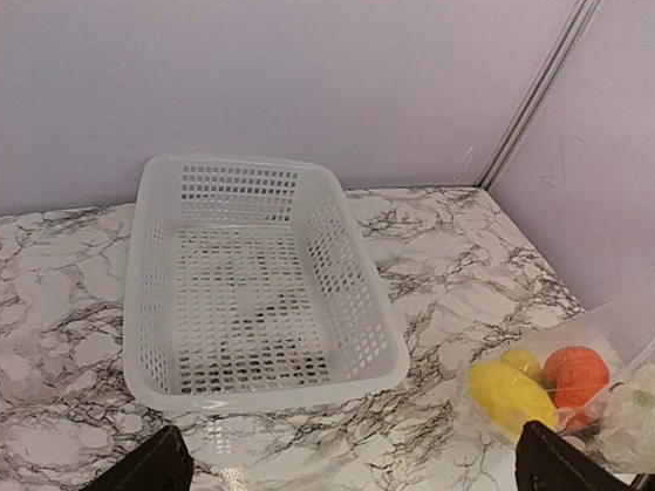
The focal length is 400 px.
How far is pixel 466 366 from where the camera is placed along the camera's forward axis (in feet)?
1.687

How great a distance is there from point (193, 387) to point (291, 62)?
1.452 ft

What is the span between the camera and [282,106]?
1.876ft

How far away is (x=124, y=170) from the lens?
0.526 meters

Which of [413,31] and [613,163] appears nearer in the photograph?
[413,31]

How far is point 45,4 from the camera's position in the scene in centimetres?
31.9

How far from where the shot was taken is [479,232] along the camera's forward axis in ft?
2.520

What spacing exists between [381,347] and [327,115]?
390 mm

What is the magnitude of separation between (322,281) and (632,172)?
638 mm

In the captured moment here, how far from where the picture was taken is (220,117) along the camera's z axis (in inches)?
21.32

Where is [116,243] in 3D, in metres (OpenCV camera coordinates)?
(-0.292, -0.003, 0.496)

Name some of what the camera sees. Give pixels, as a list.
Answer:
- basket [265,388]

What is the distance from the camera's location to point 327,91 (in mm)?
584

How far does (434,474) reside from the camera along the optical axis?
0.389 metres

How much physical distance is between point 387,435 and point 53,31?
618mm

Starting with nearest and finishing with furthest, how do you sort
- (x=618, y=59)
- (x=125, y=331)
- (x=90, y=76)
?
(x=125, y=331), (x=90, y=76), (x=618, y=59)

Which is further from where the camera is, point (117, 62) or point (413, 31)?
point (413, 31)

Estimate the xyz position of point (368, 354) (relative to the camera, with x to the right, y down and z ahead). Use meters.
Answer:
(0.043, 0.117, 0.411)
